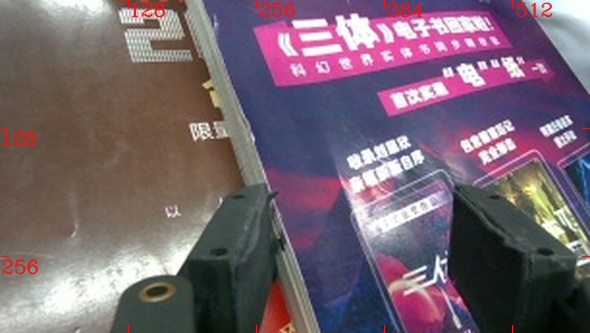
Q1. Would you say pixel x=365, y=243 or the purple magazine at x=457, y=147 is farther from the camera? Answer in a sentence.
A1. Between the purple magazine at x=457, y=147 and pixel x=365, y=243, the one that lies farther from the camera is the purple magazine at x=457, y=147.

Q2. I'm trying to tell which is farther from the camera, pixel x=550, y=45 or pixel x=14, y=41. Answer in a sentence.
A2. Looking at pixel x=550, y=45 and pixel x=14, y=41, the one further back is pixel x=550, y=45.

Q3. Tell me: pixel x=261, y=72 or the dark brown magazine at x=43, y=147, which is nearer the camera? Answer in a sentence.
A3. Between the dark brown magazine at x=43, y=147 and pixel x=261, y=72, the nearer to the camera turns out to be the dark brown magazine at x=43, y=147.

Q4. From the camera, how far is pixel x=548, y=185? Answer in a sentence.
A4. From the viewpoint of this photo, pixel x=548, y=185 is 14.8 centimeters away.

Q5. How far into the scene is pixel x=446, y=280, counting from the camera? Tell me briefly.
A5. The camera is separated from pixel x=446, y=280 by 11.3 centimeters.

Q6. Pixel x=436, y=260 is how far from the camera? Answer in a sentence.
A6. From where the picture was taken, pixel x=436, y=260 is about 11.5 centimeters away.

